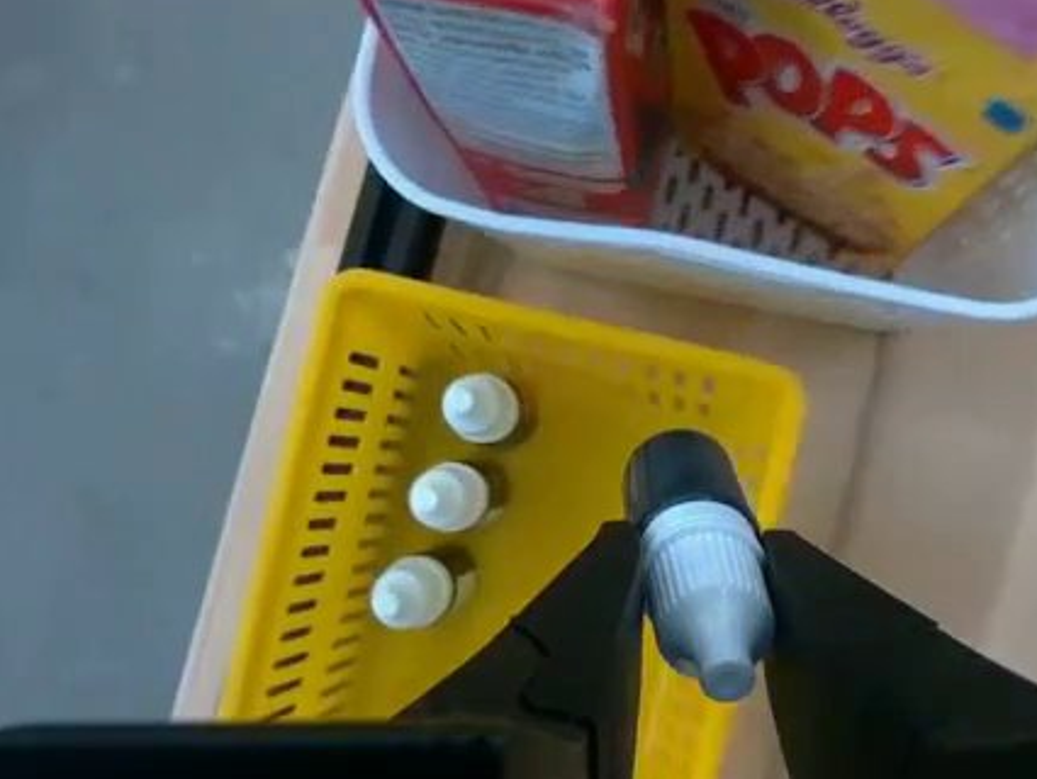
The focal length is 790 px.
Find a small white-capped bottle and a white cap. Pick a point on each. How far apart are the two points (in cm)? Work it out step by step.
Small white-capped bottle: pixel (422, 585), depth ≈ 19.5 cm
White cap: pixel (451, 490), depth ≈ 19.3 cm
Difference across the image ≈ 2.5 cm
Depth difference = 19.5 − 19.3 = 0.2 cm
Distance = √(difference across the image² + depth difference²) = √(2.5² + 0.2²) = 2.5 cm
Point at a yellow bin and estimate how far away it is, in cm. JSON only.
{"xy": [363, 410], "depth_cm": 20.4}
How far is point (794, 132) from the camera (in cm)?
17.0
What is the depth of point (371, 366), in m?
0.205
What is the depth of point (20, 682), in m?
1.126
